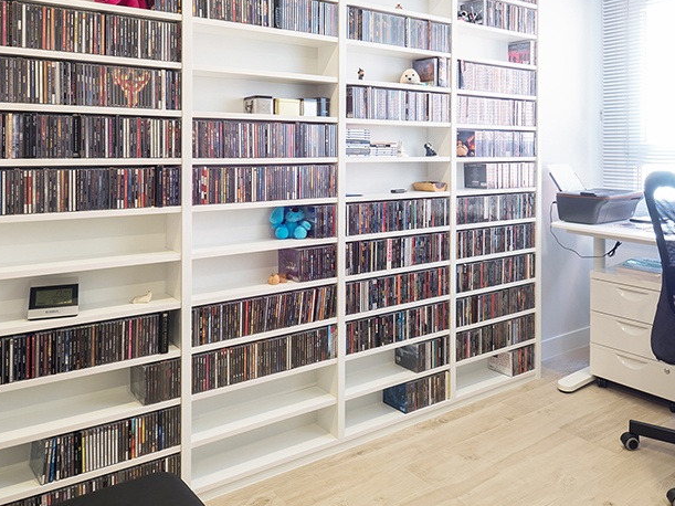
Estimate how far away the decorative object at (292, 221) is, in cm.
211.3
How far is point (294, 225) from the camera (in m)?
2.060
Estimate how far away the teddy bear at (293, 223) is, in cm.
211.3
